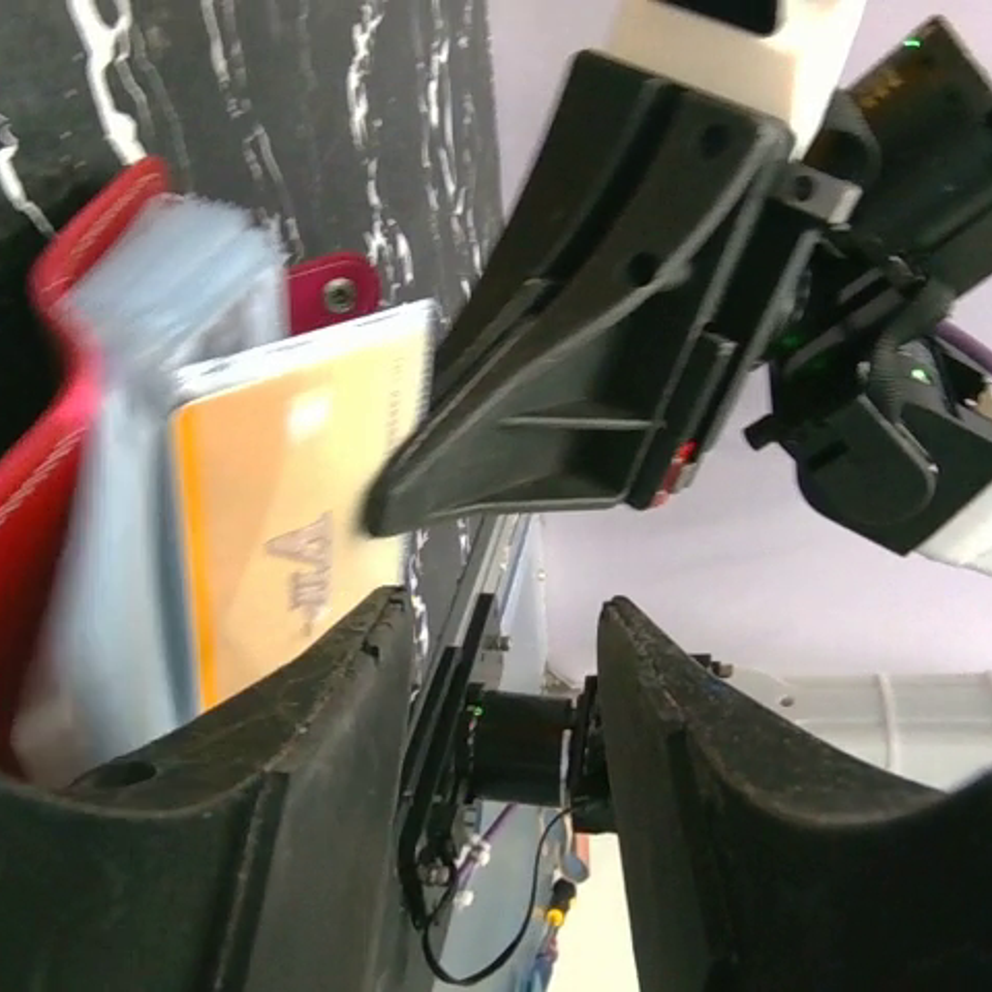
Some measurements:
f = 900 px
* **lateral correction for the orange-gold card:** left
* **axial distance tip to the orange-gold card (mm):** 27
